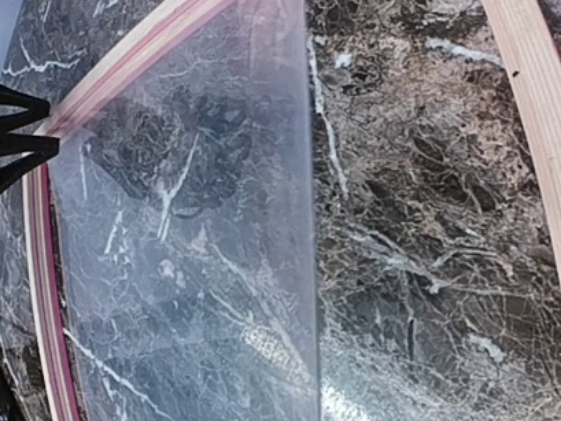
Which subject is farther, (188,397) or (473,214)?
(188,397)

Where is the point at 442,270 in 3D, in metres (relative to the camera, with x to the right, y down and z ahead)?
(0.062, 0.023, 0.171)

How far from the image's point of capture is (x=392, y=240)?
185mm

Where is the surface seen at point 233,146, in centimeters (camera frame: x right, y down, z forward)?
(-2.5, -3.4, 24.6)

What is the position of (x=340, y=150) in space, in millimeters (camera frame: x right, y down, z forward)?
(26, -26, 203)

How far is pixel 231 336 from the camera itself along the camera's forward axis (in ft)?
0.80

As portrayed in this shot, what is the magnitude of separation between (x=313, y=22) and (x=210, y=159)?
9.2 centimetres

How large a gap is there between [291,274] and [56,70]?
0.35 m

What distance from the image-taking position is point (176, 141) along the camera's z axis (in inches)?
10.97

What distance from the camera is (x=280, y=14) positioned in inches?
8.94

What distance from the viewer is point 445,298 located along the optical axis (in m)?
0.17

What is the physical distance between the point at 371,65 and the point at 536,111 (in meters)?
0.08

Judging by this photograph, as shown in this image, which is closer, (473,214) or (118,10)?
(473,214)

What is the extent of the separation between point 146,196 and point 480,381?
227 mm

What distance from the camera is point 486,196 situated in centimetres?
16.1

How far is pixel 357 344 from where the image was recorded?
193 millimetres

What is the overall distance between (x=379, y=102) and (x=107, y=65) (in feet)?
0.72

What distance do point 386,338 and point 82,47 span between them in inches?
14.09

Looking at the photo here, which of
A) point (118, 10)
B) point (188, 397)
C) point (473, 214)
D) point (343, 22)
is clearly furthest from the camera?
point (118, 10)

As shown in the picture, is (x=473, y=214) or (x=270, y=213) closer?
(x=473, y=214)

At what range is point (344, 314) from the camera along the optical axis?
0.650ft

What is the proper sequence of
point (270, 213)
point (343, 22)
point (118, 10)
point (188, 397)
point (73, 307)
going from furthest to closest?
point (73, 307)
point (118, 10)
point (188, 397)
point (270, 213)
point (343, 22)

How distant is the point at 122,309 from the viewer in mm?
315
